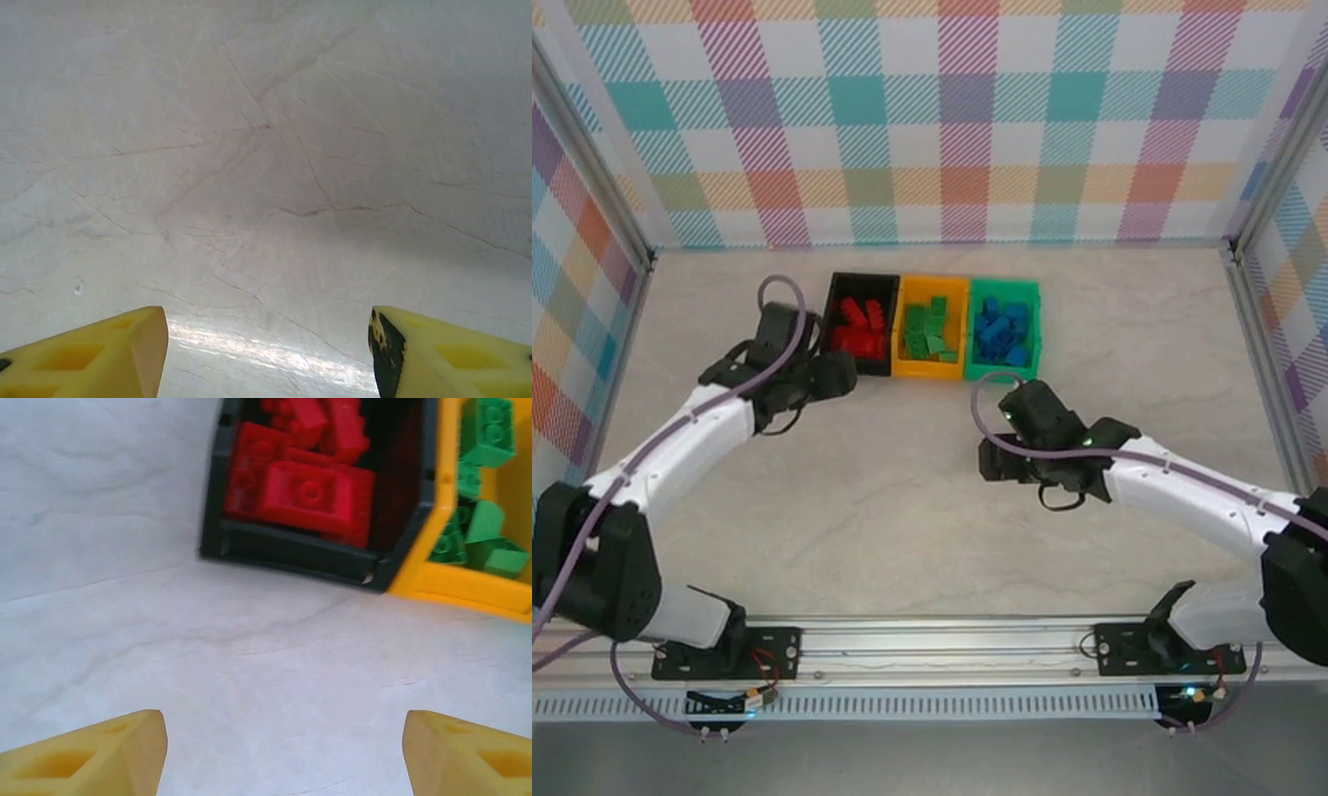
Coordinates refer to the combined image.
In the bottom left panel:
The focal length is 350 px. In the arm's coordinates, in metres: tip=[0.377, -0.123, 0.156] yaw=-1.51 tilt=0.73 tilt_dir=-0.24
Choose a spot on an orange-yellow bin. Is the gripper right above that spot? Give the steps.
Orange-yellow bin: at (468, 583)
Spot straight below the gripper: (228, 702)
Error right in the image ≈ 0.145 m
Error up in the image ≈ 0.073 m
Image right, in the arm's axes = (cos(yaw), sin(yaw)) = (cos(-1.51), sin(-1.51)) = (0.061, -0.998)
Image up, in the arm's axes = (-sin(yaw), cos(yaw)) = (0.998, 0.061)
Move = error right * image right + error up * image up = 0.145 * (0.061, -0.998) + 0.073 * (0.998, 0.061) = (0.082, -0.140) m
New position = tip + move = (0.377, -0.123) + (0.082, -0.140) = (0.459, -0.263) m
Distance to move = sqrt(0.082^2 + (-0.140)^2) = 0.162 m
Lined up (within 0.02 m)? 0.162 >= 0.02, so no
